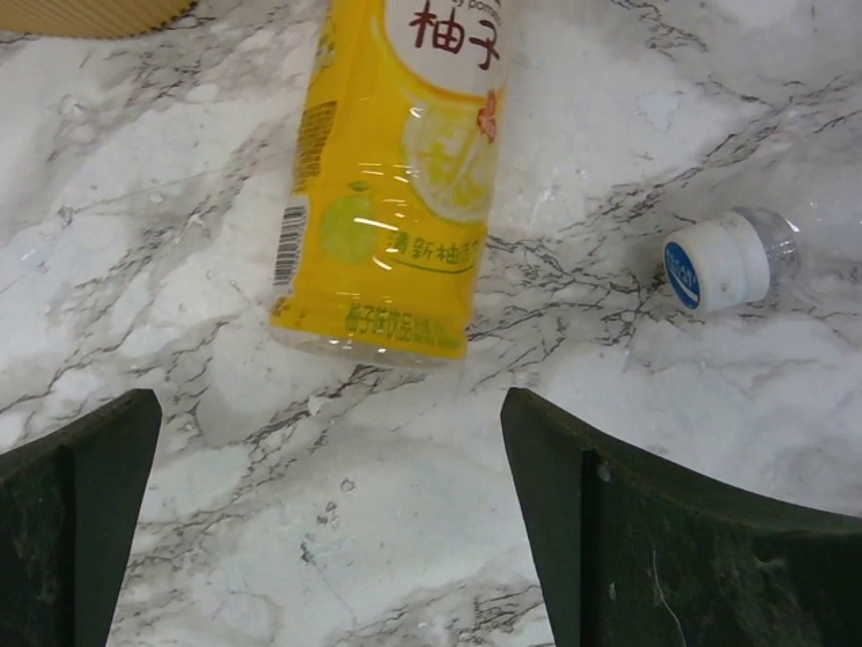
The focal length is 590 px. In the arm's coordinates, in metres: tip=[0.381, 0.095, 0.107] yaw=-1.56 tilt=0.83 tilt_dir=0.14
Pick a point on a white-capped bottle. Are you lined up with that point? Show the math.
White-capped bottle: at (813, 237)
Spot straight below the gripper: (364, 361)
Gap right in the picture: about 0.173 m
Gap up in the picture: about 0.049 m
Picture right, in the arm's axes = (cos(yaw), sin(yaw)) = (cos(-1.56), sin(-1.56)) = (0.011, -1.000)
Picture up, in the arm's axes = (-sin(yaw), cos(yaw)) = (1.000, 0.011)
Move = gap right * picture right + gap up * picture up = 0.173 * (0.011, -1.000) + 0.049 * (1.000, 0.011) = (0.051, -0.172) m
New position = tip + move = (0.381, 0.095) + (0.051, -0.172) = (0.432, -0.077) m
Length of the move = sqrt(0.051^2 + (-0.172)^2) = 0.179 m
Lined up (within 0.02 m)? 0.179 >= 0.02, so no
